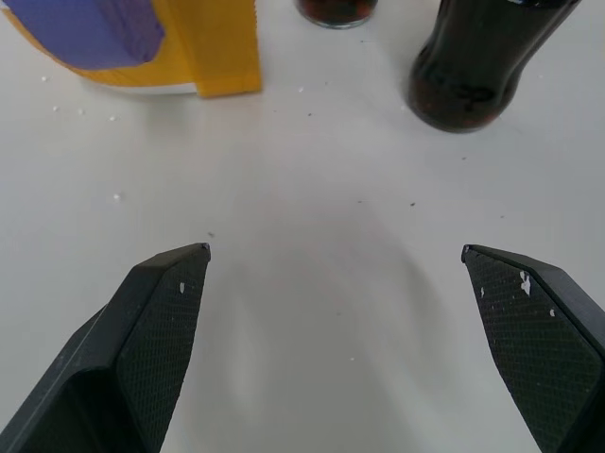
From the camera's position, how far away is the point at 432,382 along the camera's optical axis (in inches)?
5.62

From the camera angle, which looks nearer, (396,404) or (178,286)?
(178,286)

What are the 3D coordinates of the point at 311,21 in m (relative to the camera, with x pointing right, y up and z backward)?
(0.007, 0.130, -0.232)

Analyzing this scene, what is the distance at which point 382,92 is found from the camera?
0.690 ft

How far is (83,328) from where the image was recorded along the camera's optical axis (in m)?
0.06

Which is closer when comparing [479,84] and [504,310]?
[504,310]

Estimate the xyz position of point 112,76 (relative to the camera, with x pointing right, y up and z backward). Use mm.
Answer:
(-94, 76, -184)

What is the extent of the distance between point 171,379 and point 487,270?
0.08 metres

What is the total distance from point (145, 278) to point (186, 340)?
2.0cm

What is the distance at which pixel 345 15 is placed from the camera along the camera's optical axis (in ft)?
0.73

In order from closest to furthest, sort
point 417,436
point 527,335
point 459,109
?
point 527,335 → point 417,436 → point 459,109

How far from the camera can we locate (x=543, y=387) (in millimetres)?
69

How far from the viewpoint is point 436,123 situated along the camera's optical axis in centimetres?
19.8

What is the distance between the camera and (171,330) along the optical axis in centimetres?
7.6

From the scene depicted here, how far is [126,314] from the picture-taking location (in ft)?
0.21

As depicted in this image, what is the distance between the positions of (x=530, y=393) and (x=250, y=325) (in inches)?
3.98

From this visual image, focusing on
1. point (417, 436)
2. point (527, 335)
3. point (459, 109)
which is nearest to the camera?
point (527, 335)

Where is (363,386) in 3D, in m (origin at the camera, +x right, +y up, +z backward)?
(0.024, -0.062, -0.143)

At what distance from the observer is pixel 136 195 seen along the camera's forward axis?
0.576 feet

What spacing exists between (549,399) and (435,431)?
0.262 feet

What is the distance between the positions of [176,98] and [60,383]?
178mm

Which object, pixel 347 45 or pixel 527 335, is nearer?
pixel 527 335

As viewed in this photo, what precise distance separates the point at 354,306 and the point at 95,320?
11.1 centimetres
